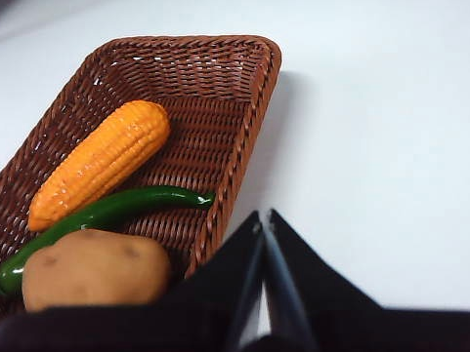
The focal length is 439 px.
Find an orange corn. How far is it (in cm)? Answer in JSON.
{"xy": [102, 160], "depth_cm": 35.3}
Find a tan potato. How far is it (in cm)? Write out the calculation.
Pixel: (94, 270)
Edges: (22, 273), (169, 262)
Apparent span = √((169 - 22)² + (273 - 262)²) = 147 px
True span ≈ 9.1 cm
Depth = focal length × true span / apparent span = 439 × 9.1 / 147 = 27.2 cm
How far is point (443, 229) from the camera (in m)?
0.315
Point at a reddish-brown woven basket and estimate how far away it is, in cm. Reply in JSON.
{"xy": [209, 91], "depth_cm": 43.6}
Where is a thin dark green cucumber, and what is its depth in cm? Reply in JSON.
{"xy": [111, 210], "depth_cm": 33.7}
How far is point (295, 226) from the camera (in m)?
0.340
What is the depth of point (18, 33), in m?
0.634
